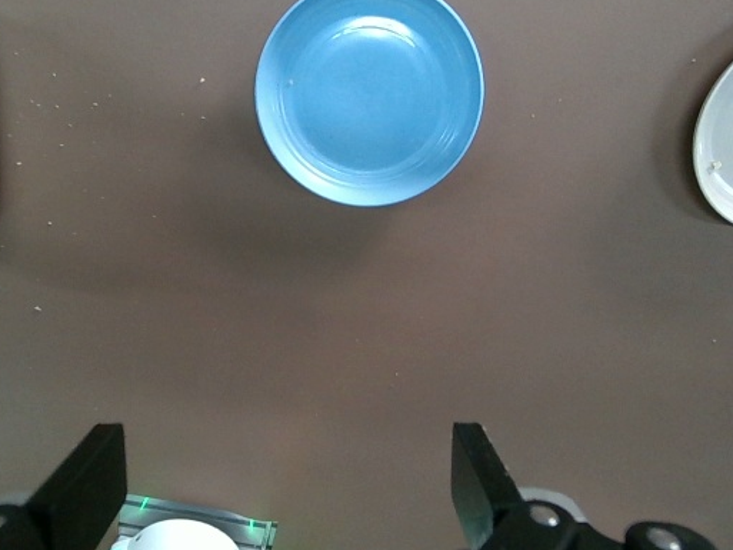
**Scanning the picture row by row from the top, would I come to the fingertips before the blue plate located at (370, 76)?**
No.

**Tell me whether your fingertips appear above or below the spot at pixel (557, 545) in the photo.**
Above.

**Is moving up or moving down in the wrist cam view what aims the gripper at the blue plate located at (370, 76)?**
Up.

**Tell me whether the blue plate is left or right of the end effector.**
Right.

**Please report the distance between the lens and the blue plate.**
494 millimeters.

